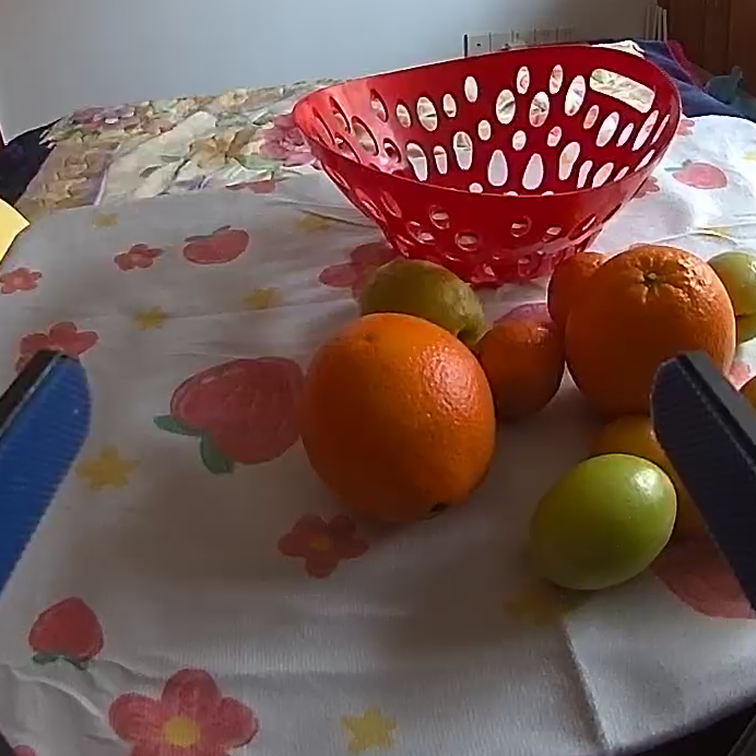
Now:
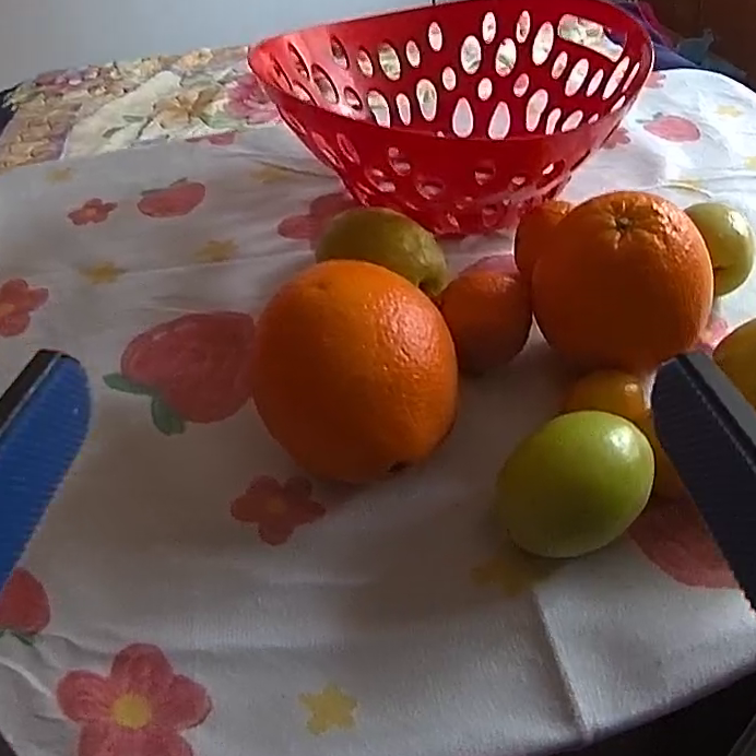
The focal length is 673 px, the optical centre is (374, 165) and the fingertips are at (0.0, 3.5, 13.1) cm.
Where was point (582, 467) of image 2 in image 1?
[609, 507]
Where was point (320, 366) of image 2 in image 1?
[366, 413]
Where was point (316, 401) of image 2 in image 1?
[362, 446]
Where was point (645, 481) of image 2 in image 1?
[667, 518]
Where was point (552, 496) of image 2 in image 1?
[581, 533]
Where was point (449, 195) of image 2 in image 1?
[486, 247]
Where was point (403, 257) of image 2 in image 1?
[443, 309]
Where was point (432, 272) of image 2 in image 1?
[470, 323]
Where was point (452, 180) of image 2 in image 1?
[489, 233]
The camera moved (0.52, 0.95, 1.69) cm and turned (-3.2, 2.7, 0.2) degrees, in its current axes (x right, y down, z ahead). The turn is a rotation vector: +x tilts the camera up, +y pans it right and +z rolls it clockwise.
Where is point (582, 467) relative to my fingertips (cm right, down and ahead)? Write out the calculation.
Match in image 1: (609, 507)
Lens distortion: too large to triangulate
Estimated depth ≈ 19.4 cm
Right of the camera ≈ 6.7 cm
Down from the camera ≈ 9.8 cm
From the fingertips = (right, down, depth) - fingertips = (6.7, 9.8, 19.4) - (0.0, 3.5, 13.1) = (6.7, 6.3, 6.3) cm
Between the fingers? no
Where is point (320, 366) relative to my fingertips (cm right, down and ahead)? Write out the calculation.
Match in image 1: (366, 413)
Lens distortion: too large to triangulate
Estimated depth ≈ 22.0 cm
Right of the camera ≈ -1.8 cm
Down from the camera ≈ 6.8 cm
From the fingertips = (right, down, depth) - fingertips = (-1.8, 6.8, 22.0) - (0.0, 3.5, 13.1) = (-1.8, 3.3, 8.9) cm
Between the fingers? no
